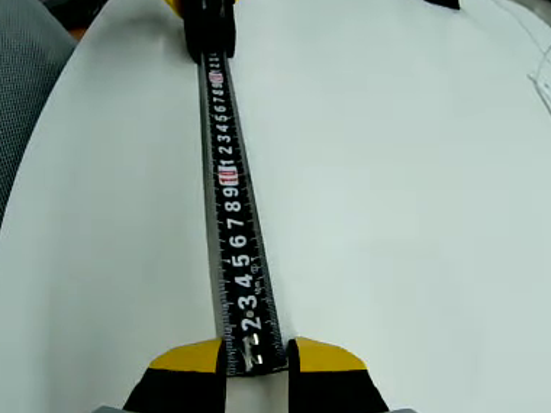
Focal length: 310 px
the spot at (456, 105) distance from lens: 222 mm.
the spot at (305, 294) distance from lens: 144 mm.
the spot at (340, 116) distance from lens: 204 mm.
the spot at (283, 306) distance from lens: 140 mm.
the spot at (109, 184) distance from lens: 169 mm.
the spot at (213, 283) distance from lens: 144 mm.
